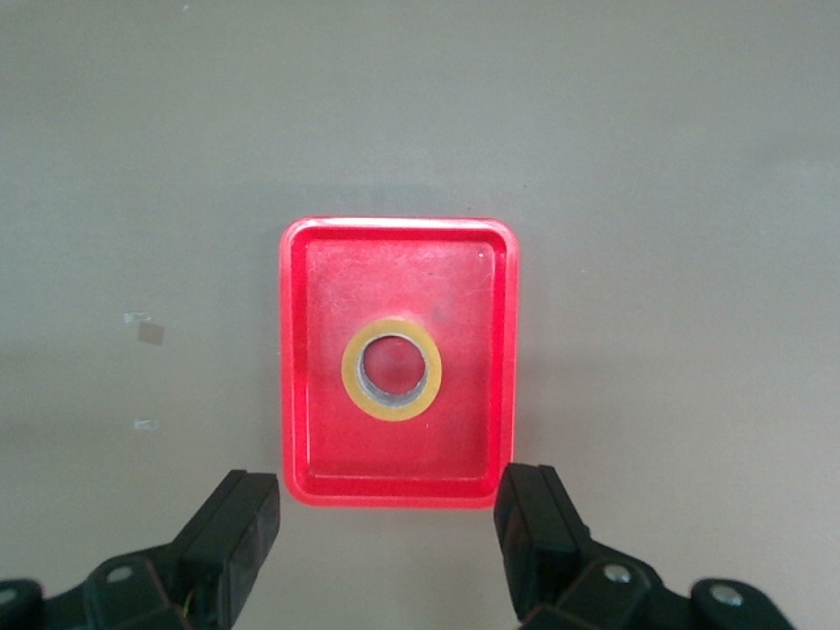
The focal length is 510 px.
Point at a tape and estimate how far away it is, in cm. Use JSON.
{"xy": [395, 407], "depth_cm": 57.9}
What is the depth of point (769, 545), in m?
0.617
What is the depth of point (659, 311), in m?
0.589
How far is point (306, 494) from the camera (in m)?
0.586
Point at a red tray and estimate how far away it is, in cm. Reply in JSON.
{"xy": [398, 307], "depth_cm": 59.4}
